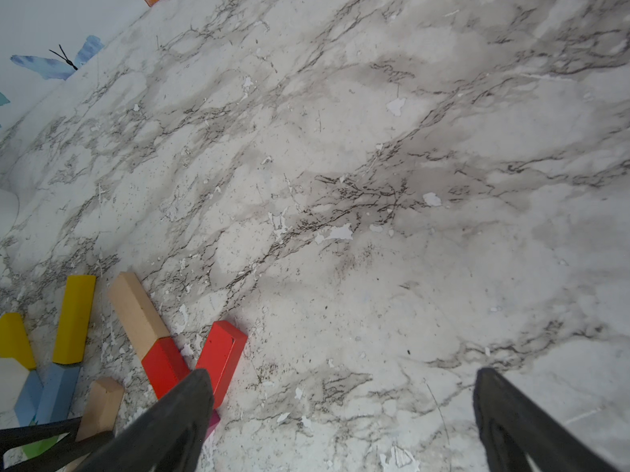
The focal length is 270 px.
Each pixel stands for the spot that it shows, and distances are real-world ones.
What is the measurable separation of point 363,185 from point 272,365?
0.157m

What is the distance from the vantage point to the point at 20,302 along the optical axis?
0.404 m

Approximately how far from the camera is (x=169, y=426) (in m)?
0.080

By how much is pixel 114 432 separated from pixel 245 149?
29.4cm

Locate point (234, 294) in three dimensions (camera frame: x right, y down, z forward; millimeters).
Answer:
(-72, 49, 254)

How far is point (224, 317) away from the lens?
25.5 centimetres

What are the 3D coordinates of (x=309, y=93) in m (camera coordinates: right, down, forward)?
(-0.004, -0.126, 0.256)

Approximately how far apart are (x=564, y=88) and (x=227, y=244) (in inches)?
11.34

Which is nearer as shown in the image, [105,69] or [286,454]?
[286,454]

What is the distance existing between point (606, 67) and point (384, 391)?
9.76 inches

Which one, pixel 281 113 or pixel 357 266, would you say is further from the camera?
pixel 281 113

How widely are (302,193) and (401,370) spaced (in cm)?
15.2

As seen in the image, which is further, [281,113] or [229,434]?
[281,113]

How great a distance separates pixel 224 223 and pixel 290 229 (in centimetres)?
7.6

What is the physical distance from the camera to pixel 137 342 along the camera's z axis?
0.276 m

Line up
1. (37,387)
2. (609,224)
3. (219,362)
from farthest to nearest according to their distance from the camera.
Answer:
(37,387), (219,362), (609,224)

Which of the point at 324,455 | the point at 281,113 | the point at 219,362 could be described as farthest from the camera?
the point at 281,113

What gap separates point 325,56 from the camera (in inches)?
10.02

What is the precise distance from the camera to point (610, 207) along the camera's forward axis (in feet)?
0.485

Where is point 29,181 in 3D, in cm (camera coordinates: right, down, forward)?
(-44.2, -8.0, 45.5)

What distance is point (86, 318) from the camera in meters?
0.330

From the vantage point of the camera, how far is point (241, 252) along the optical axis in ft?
0.849

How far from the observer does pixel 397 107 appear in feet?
0.708
